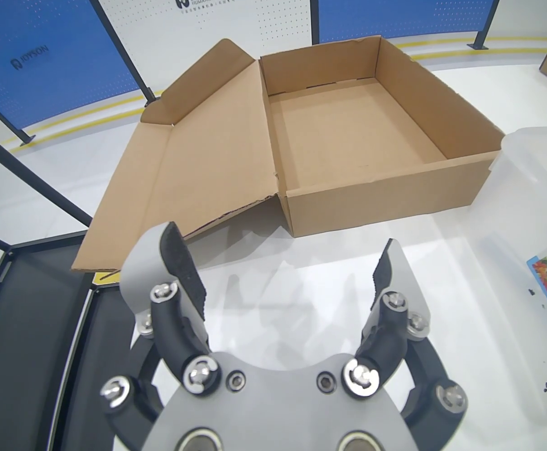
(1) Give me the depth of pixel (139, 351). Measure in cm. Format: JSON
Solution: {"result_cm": 7.8}
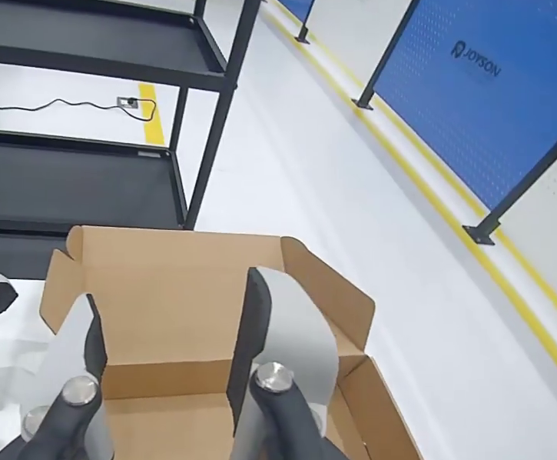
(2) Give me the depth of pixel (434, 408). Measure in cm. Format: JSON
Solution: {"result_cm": 112.8}
